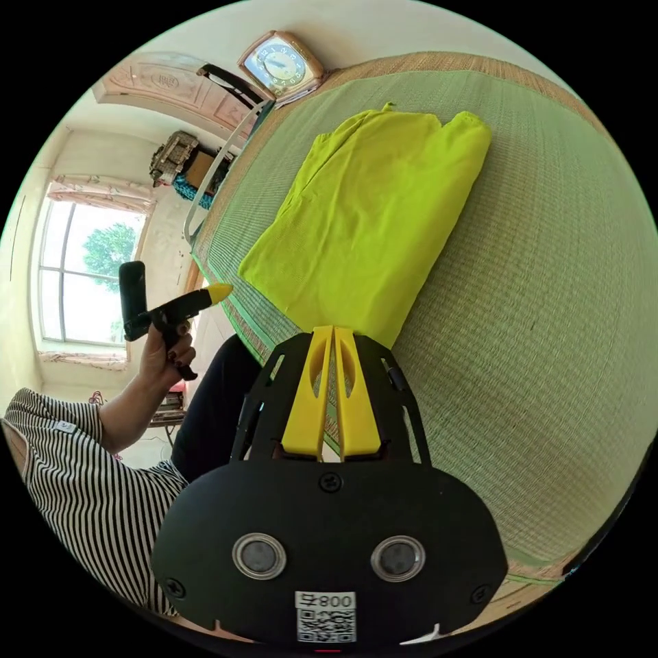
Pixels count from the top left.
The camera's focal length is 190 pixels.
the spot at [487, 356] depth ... 13.1 cm.
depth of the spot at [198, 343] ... 233.4 cm.
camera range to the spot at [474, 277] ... 14.2 cm.
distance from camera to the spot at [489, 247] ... 13.4 cm.
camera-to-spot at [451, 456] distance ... 13.4 cm.
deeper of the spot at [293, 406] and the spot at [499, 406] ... The spot at [499, 406].
